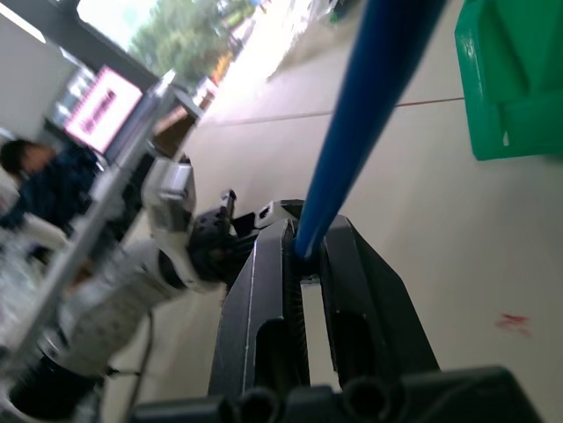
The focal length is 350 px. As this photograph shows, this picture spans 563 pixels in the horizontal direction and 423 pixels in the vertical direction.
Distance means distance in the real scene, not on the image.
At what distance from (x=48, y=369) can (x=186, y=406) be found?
1.058ft

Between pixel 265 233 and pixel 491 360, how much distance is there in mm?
137

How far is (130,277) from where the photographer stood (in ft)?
0.983

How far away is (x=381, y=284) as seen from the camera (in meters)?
0.068

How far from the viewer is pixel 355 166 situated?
0.059 metres

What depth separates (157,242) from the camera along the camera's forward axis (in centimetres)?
25.8

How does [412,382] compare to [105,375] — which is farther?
[105,375]

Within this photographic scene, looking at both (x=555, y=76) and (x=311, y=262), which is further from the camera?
(x=555, y=76)

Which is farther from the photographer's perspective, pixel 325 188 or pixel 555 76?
pixel 555 76

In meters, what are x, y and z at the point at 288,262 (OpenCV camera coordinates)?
(0.002, 0.011, 0.076)

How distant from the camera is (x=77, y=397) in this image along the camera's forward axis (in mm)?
312

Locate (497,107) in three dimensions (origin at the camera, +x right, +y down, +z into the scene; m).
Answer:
(0.103, -0.048, 0.160)

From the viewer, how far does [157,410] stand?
0.183 ft

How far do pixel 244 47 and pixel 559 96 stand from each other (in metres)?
0.664

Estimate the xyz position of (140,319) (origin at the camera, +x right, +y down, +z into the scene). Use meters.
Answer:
(-0.125, 0.099, 0.317)

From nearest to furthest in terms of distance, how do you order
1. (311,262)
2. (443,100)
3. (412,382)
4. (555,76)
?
(412,382), (311,262), (555,76), (443,100)

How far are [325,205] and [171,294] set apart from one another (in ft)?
0.906

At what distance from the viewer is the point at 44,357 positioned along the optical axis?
0.988 ft

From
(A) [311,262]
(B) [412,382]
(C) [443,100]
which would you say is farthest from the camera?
(C) [443,100]

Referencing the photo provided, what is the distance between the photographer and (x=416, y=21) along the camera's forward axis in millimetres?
38

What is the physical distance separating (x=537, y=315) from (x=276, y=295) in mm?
150

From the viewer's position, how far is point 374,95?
0.046 meters
